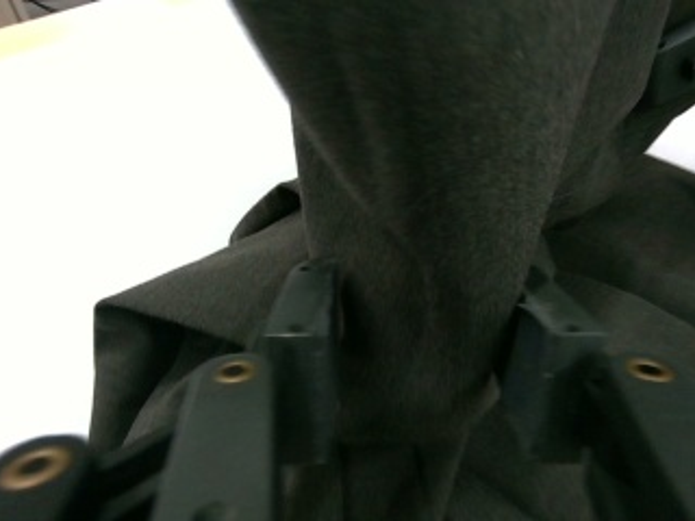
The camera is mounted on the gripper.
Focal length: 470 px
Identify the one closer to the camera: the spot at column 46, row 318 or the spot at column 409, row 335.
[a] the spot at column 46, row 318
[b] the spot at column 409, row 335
b

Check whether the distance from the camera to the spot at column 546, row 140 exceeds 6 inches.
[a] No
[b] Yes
a

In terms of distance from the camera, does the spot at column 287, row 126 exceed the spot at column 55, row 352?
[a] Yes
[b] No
a

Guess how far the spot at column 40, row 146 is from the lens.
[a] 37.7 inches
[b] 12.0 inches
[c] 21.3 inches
b

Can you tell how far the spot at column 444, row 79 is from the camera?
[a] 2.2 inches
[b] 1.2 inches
a

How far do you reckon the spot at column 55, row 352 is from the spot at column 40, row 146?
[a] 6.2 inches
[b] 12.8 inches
a

